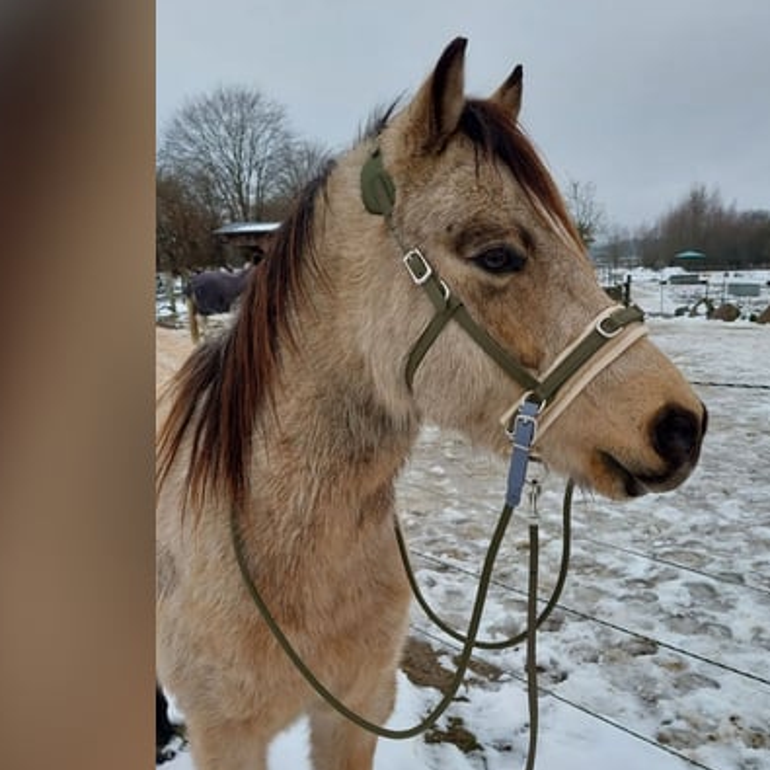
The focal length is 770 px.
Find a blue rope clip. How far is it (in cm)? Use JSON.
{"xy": [521, 449], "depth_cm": 96.5}
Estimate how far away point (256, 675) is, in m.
1.090
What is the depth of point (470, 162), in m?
1.019
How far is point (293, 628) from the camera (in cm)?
109.5
